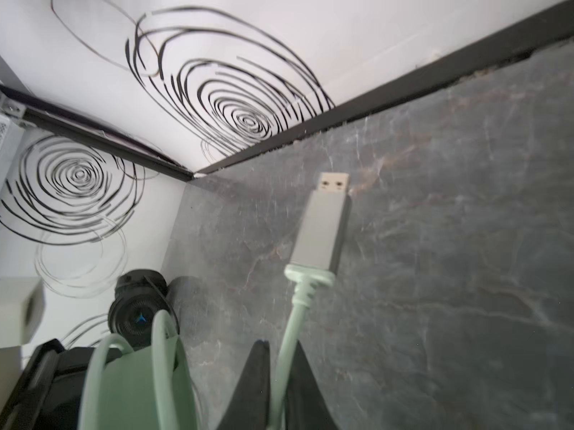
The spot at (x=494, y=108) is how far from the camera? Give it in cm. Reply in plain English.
I'd estimate 13 centimeters.
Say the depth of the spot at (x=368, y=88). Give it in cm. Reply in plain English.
About 24 centimeters from the camera.
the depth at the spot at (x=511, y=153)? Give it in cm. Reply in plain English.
Its depth is about 12 centimeters.
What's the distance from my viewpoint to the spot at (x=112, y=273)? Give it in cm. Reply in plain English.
Roughly 63 centimeters from the viewpoint.
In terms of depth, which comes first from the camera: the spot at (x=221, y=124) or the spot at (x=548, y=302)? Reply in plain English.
The spot at (x=548, y=302) is in front.
